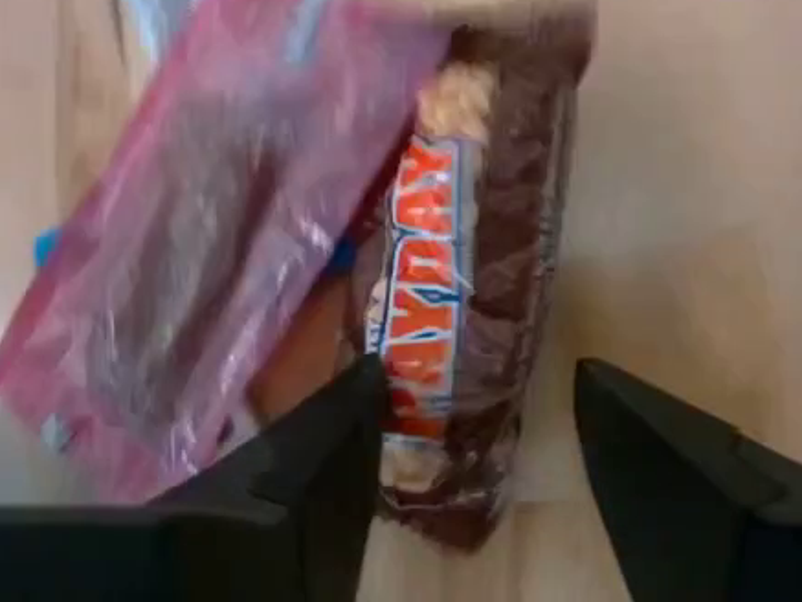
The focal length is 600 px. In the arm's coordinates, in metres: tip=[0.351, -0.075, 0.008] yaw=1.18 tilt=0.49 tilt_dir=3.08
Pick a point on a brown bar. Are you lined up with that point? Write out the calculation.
Brown bar: at (467, 257)
Spot straight below the gripper: (482, 382)
Offset right in the picture ≈ -0.001 m
Offset up in the picture ≈ 0.021 m
Picture right, in the arm's axes = (cos(yaw), sin(yaw)) = (cos(1.18), sin(1.18)) = (0.381, 0.925)
Picture up, in the arm's axes = (-sin(yaw), cos(yaw)) = (-0.925, 0.381)
Move = offset right × picture right + offset up × picture up = -0.001 × (0.381, 0.925) + 0.021 × (-0.925, 0.381) = (-0.020, 0.007) m
Target = tip + move = (0.351, -0.075) + (-0.020, 0.007) = (0.331, -0.068) m
Distance to move = √((-0.020)² + 0.007²) = 0.021 m
Lined up (within 0.02 m)? 0.021 ≥ 0.02, so no
